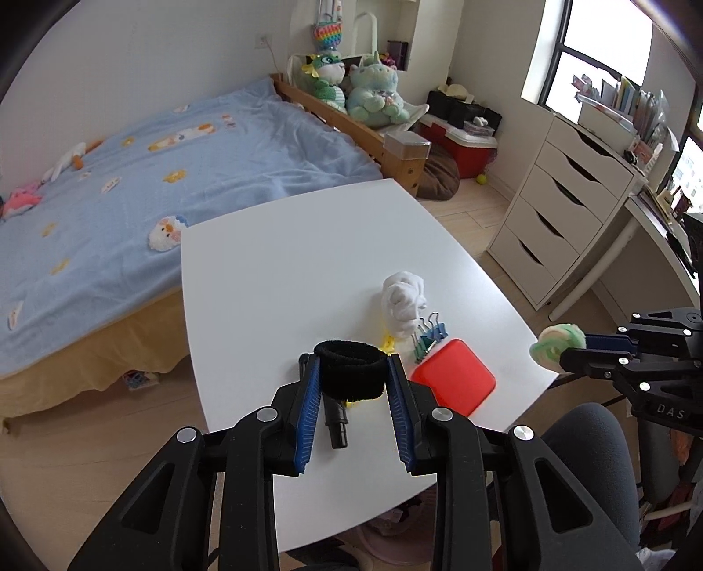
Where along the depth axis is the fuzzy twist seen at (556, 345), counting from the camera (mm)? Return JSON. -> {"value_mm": 141}
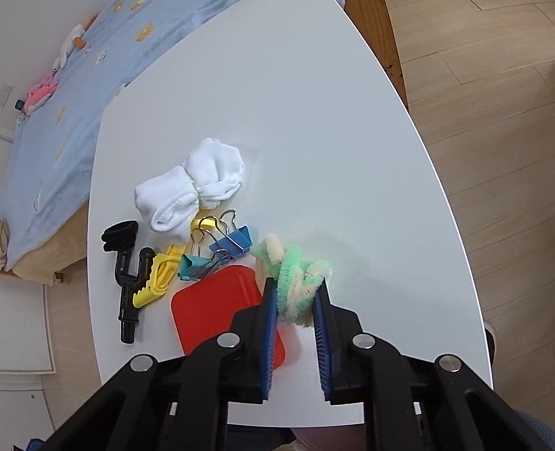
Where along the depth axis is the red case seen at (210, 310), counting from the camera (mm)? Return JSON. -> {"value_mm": 150}
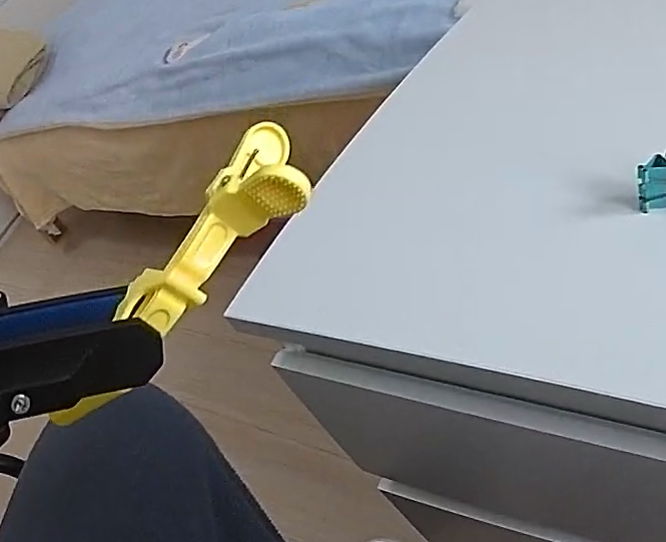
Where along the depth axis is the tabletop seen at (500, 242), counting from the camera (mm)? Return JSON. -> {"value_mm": 281}
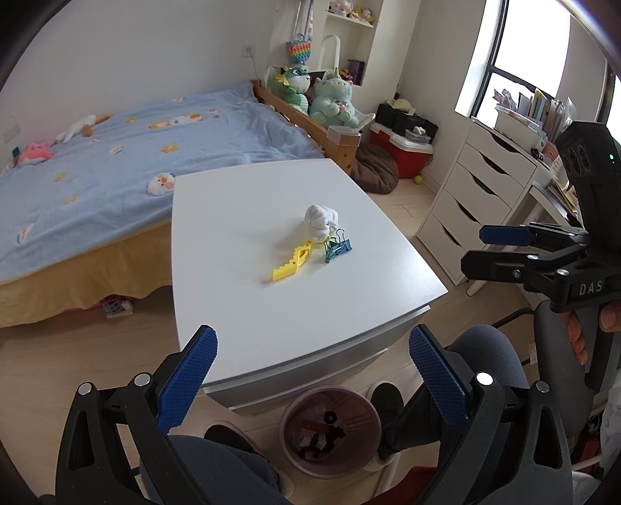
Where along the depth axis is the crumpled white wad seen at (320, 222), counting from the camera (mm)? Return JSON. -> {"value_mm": 291}
